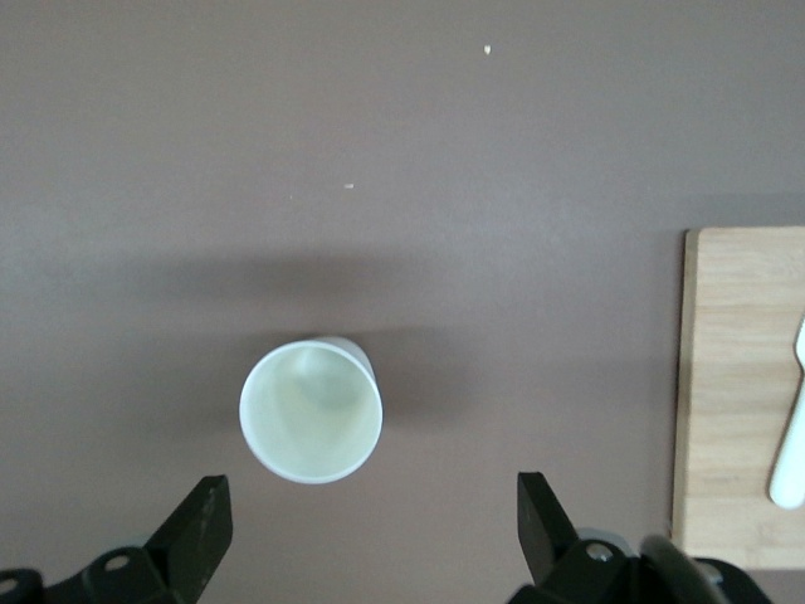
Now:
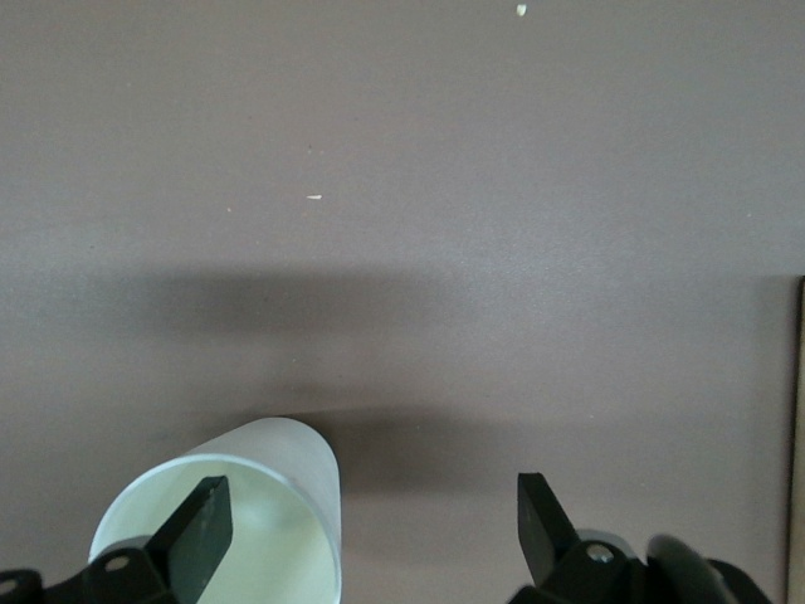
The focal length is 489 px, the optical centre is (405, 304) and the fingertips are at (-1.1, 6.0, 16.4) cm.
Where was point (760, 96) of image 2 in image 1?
[655, 103]
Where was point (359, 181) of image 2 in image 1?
[378, 174]
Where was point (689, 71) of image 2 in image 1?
[605, 87]
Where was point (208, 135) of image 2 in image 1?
[271, 142]
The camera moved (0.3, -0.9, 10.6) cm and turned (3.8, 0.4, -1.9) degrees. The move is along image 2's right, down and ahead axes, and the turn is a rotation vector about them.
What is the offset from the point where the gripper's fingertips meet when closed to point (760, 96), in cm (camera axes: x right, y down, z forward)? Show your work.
In image 1: (655, 103)
Lens distortion: small
Without the rotation = (655, 103) rotated by (-3.8, -0.4, 1.9) degrees = (651, 149)
Disparity in x = 651 − 760 = -109 px
Pixels from centre = 651 − 405 = 246 px
Depth = (focal length × move right − pixels from centre × move ahead) / disparity = (489 × 0.3 − 246 × 10.6) / (-109) = (146.7 − 2607.6) / (-109) = -2460.9 / (-109) = 22.6 cm
Right of the camera ≈ 16.6 cm
Down from the camera ≈ -9.7 cm
From the fingertips = (right, down, depth) − fingertips = (16.6, -9.7, 22.6) − (-1.1, 6.0, 16.4) = (17.7, -15.7, 6.2) cm
Between the fingers? no
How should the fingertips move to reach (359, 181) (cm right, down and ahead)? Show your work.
In image 1: (378, 174)
Lens distortion: small
Without the rotation = (378, 174) rotated by (-3.8, -0.4, 1.9) degrees = (379, 207)
Disparity in y = 207 − 181 = 26 px
Pixels from centre = 207 − 304 = -97 px
Depth = (focal length × move down − pixels from centre × move ahead) / disparity = (489 × (-0.9) − (-97) × 10.6) / 26 = (-440.1 − (-1028.2)) / 26 = 588.1 / 26 = 22.6 cm
Right of the camera = (x − centre x) × depth / focal length = (359 − 405) × 22.6 / 489 = -2.1 cm
Down from the camera = (y − centre y) × depth / focal length = (181 − 304) × 22.6 / 489 = -5.7 cm
From the fingertips = (right, down, depth) − fingertips = (-2.1, -5.7, 22.6) − (-1.1, 6.0, 16.4) = (-1.0, -11.7, 6.2) cm
Between the fingers? no
